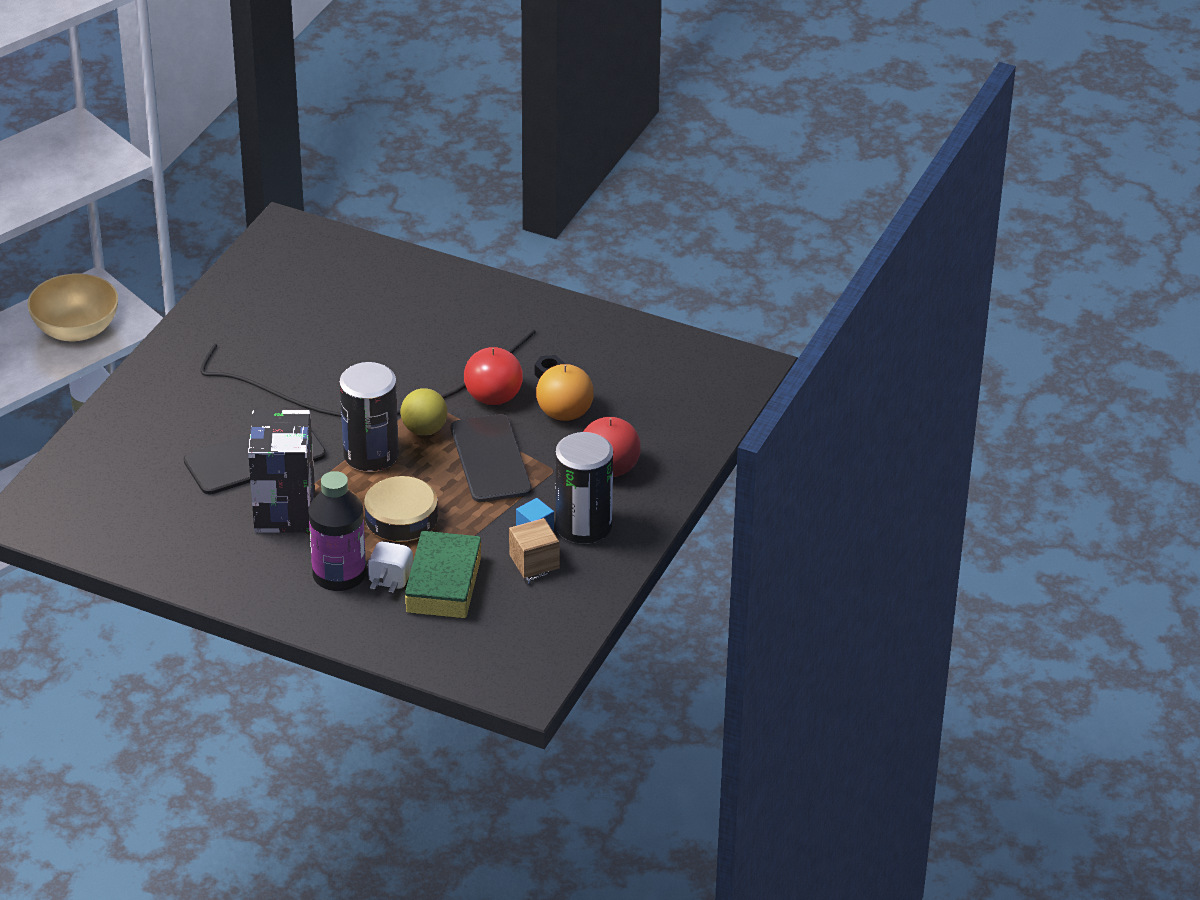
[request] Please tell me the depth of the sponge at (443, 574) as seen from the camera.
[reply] about 3.70 meters
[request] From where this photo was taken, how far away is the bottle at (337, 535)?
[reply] about 3.67 meters
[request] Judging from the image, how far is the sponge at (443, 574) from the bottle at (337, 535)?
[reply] about 0.13 meters
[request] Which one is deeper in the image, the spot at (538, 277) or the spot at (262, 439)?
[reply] the spot at (538, 277)
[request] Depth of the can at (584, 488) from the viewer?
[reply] about 3.73 meters
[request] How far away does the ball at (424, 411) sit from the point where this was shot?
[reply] about 3.90 meters
